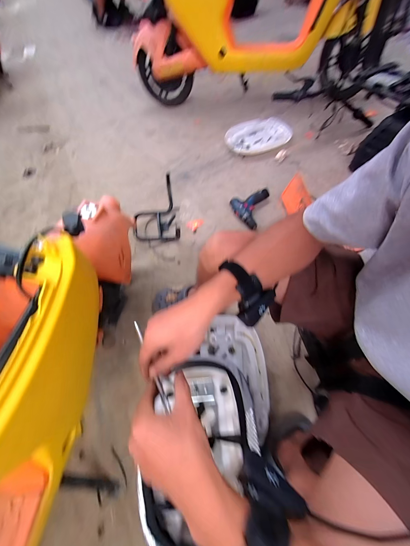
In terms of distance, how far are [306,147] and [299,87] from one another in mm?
276

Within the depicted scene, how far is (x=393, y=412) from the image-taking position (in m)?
0.325

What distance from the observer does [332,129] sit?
125.7 centimetres

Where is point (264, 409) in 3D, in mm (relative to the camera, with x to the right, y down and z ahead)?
(165, 381, 611)

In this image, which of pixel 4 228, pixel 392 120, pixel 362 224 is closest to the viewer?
pixel 362 224

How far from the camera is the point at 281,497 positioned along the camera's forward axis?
0.225 meters

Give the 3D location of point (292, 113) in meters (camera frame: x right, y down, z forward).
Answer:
(0.569, -1.039, 1.374)

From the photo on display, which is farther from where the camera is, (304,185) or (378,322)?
(304,185)

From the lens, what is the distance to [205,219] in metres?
1.022

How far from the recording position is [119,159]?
1350mm

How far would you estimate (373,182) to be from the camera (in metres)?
0.238

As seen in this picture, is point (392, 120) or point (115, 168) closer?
point (392, 120)

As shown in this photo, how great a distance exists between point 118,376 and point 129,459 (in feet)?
0.735

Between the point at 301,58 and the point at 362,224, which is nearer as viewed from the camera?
the point at 362,224

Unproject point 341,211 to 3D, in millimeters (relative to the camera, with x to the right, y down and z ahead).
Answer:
(175, -80, 274)

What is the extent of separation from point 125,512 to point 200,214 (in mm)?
1029

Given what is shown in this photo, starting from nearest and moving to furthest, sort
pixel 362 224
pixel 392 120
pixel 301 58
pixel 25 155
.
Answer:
pixel 362 224, pixel 392 120, pixel 301 58, pixel 25 155

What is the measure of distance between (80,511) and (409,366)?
79.7cm

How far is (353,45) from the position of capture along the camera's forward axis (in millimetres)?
1202

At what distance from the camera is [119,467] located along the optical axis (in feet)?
2.027

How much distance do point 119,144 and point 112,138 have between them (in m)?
0.056

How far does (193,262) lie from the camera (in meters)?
0.902

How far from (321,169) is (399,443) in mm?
1162
